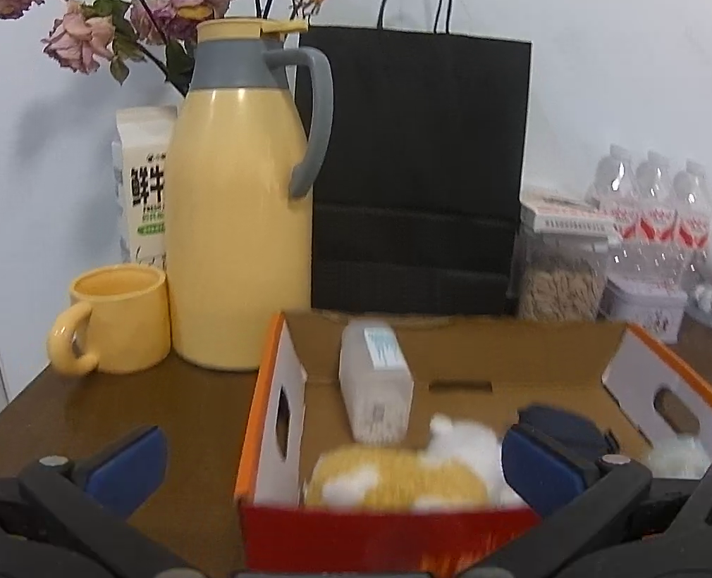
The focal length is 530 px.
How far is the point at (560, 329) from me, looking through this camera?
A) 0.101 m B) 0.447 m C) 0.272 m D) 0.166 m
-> B) 0.447 m
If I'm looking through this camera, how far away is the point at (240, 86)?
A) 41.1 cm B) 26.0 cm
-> A) 41.1 cm
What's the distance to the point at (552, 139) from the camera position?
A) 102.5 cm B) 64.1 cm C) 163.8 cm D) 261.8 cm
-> B) 64.1 cm
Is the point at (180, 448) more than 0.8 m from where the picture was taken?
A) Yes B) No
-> B) No
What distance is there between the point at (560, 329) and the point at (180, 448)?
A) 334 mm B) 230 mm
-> A) 334 mm
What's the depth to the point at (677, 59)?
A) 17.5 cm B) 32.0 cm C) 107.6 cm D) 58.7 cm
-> D) 58.7 cm
